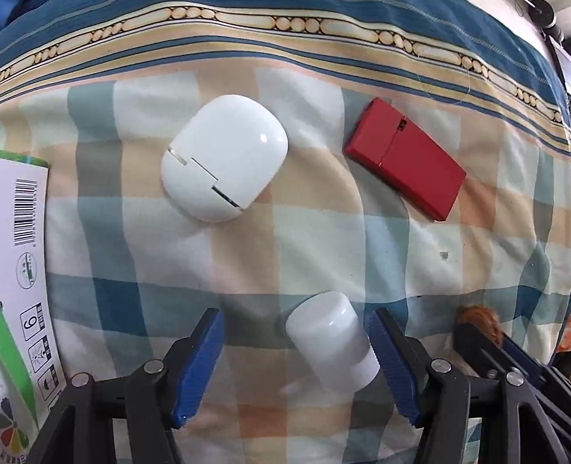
Can you see a checked cloth? Answer yes or no.
Answer: yes
